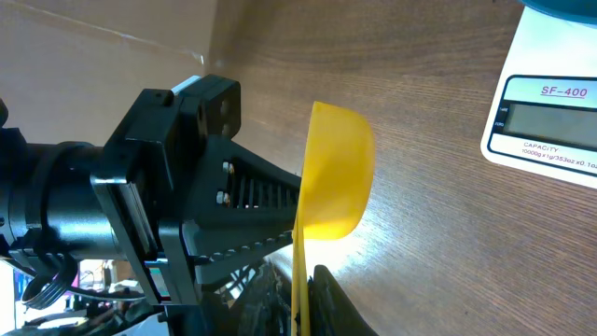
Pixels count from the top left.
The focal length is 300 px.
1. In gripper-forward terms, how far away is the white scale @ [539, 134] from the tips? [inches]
About 4.8 inches, forward only.
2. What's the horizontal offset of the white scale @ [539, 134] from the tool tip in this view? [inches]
6.4 inches right to line up with the white scale @ [539, 134].
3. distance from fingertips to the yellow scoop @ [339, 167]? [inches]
Around 2.0 inches to the yellow scoop @ [339, 167].
